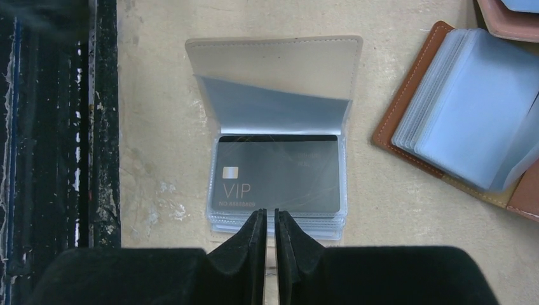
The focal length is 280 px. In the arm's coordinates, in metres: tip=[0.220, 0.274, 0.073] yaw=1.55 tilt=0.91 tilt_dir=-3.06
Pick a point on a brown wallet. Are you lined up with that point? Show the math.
Brown wallet: pixel (517, 199)
Spot straight below the gripper: (281, 217)
Offset right in the image: about 0.157 m
Offset up in the image: about 0.011 m
Image right, in the arm's axes = (cos(yaw), sin(yaw)) = (cos(1.55), sin(1.55)) = (0.021, 1.000)
Image up, in the arm's axes = (-sin(yaw), cos(yaw)) = (-1.000, 0.021)
Move = offset right * image right + offset up * image up = 0.157 * (0.021, 1.000) + 0.011 * (-1.000, 0.021) = (-0.008, 0.157) m
Target = tip + move = (0.220, 0.274) + (-0.008, 0.157) = (0.212, 0.431) m
Distance to move = sqrt((-0.008)^2 + 0.157^2) = 0.157 m
Lined up (within 0.02 m)? 0.157 >= 0.02, so no
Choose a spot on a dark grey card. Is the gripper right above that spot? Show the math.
Dark grey card: pixel (276, 169)
Spot straight below the gripper: (281, 217)
Offset right in the image: about -0.002 m
Offset up in the image: about 0.033 m
Image right, in the arm's axes = (cos(yaw), sin(yaw)) = (cos(1.55), sin(1.55)) = (0.021, 1.000)
Image up, in the arm's axes = (-sin(yaw), cos(yaw)) = (-1.000, 0.021)
Move = offset right * image right + offset up * image up = -0.002 * (0.021, 1.000) + 0.033 * (-1.000, 0.021) = (-0.033, -0.001) m
Target = tip + move = (0.220, 0.274) + (-0.033, -0.001) = (0.187, 0.273) m
Distance to move = sqrt((-0.033)^2 + (-0.001)^2) = 0.033 m
Lined up (within 0.02 m)? 0.033 >= 0.02, so no
